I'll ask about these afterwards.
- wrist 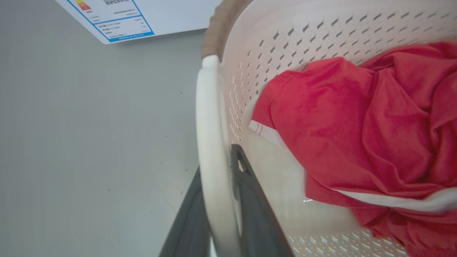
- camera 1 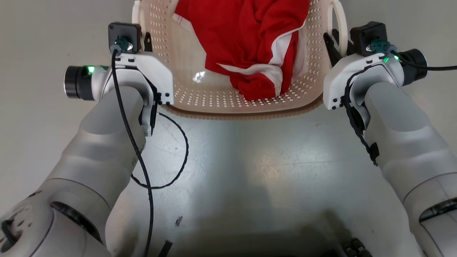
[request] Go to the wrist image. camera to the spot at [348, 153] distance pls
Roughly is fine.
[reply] 0.18 meters
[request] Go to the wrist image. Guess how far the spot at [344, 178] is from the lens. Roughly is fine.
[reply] 0.18 meters
